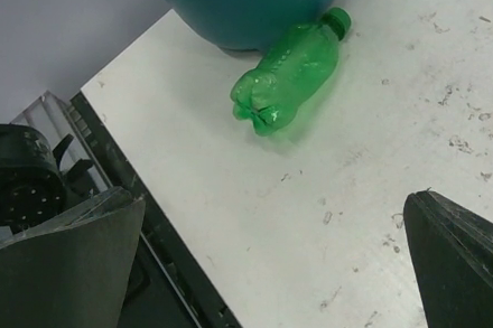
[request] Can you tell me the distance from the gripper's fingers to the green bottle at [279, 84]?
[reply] Around 29.1 cm
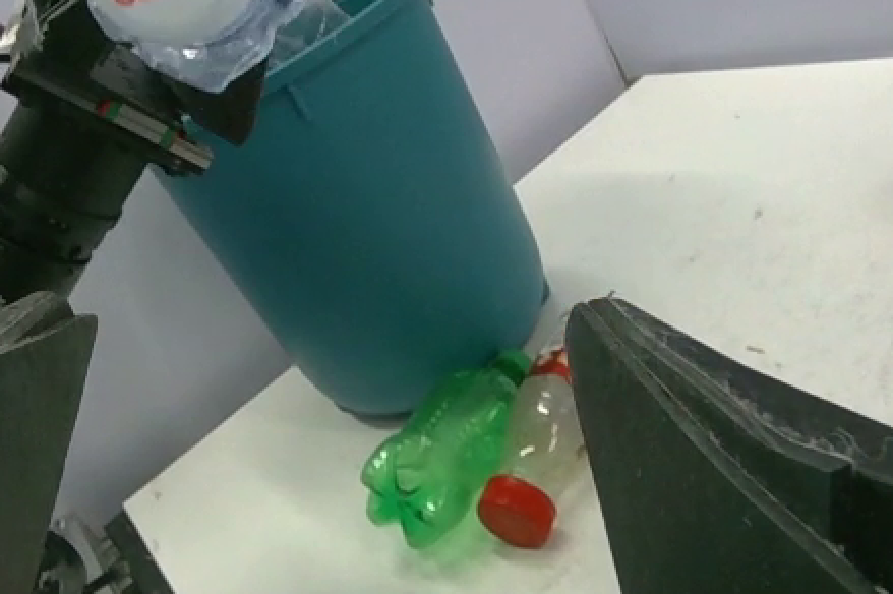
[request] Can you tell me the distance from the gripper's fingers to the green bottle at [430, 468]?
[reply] Around 36.6 cm
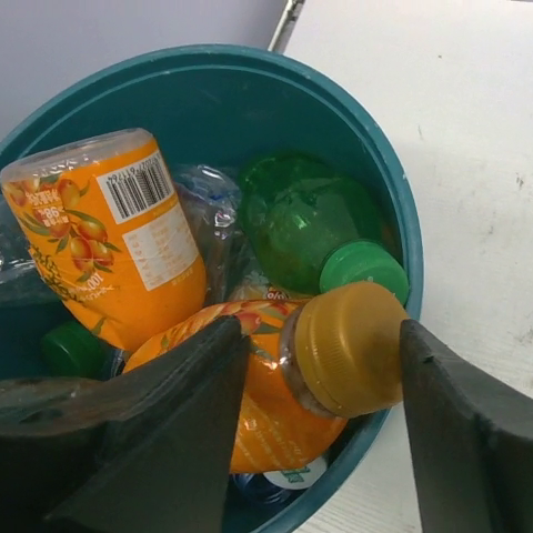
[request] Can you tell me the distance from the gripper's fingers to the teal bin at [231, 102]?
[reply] Around 16.9 cm
